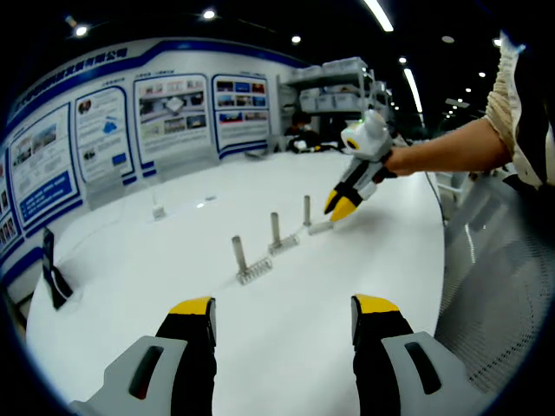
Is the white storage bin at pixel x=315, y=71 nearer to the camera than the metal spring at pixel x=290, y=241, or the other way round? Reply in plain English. Between the metal spring at pixel x=290, y=241 and the white storage bin at pixel x=315, y=71, the one closer to the camera is the metal spring.
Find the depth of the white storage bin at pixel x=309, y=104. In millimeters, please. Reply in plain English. The distance from the camera to the white storage bin at pixel x=309, y=104 comes out to 2450 mm.
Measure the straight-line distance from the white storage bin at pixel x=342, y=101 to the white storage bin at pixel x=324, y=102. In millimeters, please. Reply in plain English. The distance of the white storage bin at pixel x=342, y=101 from the white storage bin at pixel x=324, y=102 is about 291 mm.
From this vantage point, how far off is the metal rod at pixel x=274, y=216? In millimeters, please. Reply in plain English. From where the picture was taken, the metal rod at pixel x=274, y=216 is about 275 mm away.
